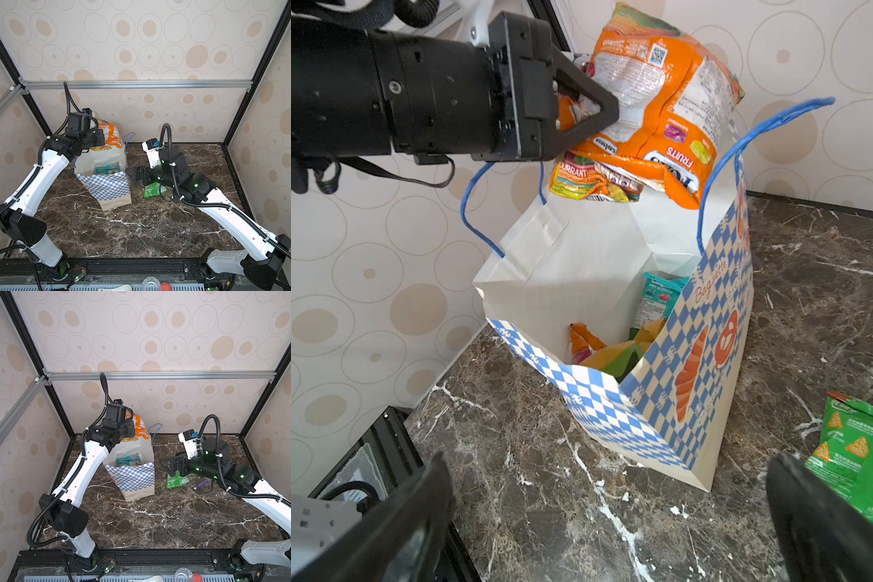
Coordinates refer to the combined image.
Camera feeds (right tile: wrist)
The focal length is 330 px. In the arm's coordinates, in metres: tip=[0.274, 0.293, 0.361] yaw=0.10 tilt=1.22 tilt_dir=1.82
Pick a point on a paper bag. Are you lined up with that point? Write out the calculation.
Paper bag: pixel (649, 418)
Spot straight below the gripper: (735, 558)
Gap right in the picture ≈ -0.016 m
Gap up in the picture ≈ 0.058 m
Picture right, in the arm's axes = (cos(yaw), sin(yaw)) = (cos(0.10), sin(0.10)) = (0.995, 0.100)
Picture up, in the arm's axes = (-sin(yaw), cos(yaw)) = (-0.100, 0.995)
Move = gap right × picture right + gap up × picture up = -0.016 × (0.995, 0.100) + 0.058 × (-0.100, 0.995) = (-0.022, 0.056) m
Target = tip + move = (0.274, 0.293) + (-0.022, 0.056) = (0.252, 0.349) m
Length of the move = √((-0.022)² + 0.056²) = 0.060 m
Lined up (within 0.02 m)? 0.060 ≥ 0.02, so no
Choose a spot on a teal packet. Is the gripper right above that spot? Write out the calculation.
Teal packet: pixel (661, 297)
Spot straight below the gripper: (735, 558)
Gap right in the picture ≈ -0.029 m
Gap up in the picture ≈ 0.290 m
Picture right, in the arm's axes = (cos(yaw), sin(yaw)) = (cos(0.10), sin(0.10)) = (0.995, 0.100)
Picture up, in the arm's axes = (-sin(yaw), cos(yaw)) = (-0.100, 0.995)
Move = gap right × picture right + gap up × picture up = -0.029 × (0.995, 0.100) + 0.290 × (-0.100, 0.995) = (-0.058, 0.286) m
Target = tip + move = (0.274, 0.293) + (-0.058, 0.286) = (0.216, 0.579) m
Length of the move = √((-0.058)² + 0.286²) = 0.292 m
Lined up (within 0.02 m)? 0.292 ≥ 0.02, so no
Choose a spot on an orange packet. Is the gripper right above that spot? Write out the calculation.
Orange packet: pixel (654, 100)
Spot straight below the gripper: (735, 558)
Gap right in the picture ≈ 0.036 m (measured in the arm's xy plane; from this camera angle, the point appears left of the landing spot)
Gap up in the picture ≈ 0.228 m
Picture right, in the arm's axes = (cos(yaw), sin(yaw)) = (cos(0.10), sin(0.10)) = (0.995, 0.100)
Picture up, in the arm's axes = (-sin(yaw), cos(yaw)) = (-0.100, 0.995)
Move = gap right × picture right + gap up × picture up = 0.036 × (0.995, 0.100) + 0.228 × (-0.100, 0.995) = (0.013, 0.230) m
Target = tip + move = (0.274, 0.293) + (0.013, 0.230) = (0.287, 0.523) m
Length of the move = √(0.013² + 0.230²) = 0.230 m
Lined up (within 0.02 m)? 0.230 ≥ 0.02, so no
